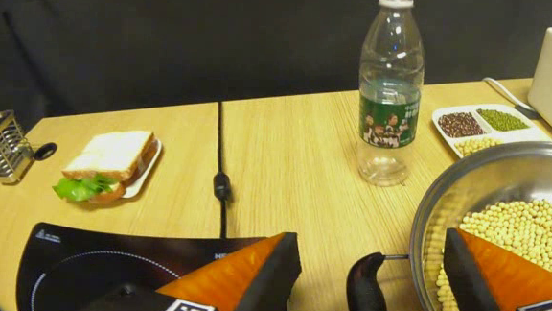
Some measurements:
Could you estimate how far the surface at [412, 175] is from the camera? Write numbers in words. Answer: Three hundred eleven millimetres.
Do you have the table in sight? Write 1 for yes and 0 for no. Answer: 1
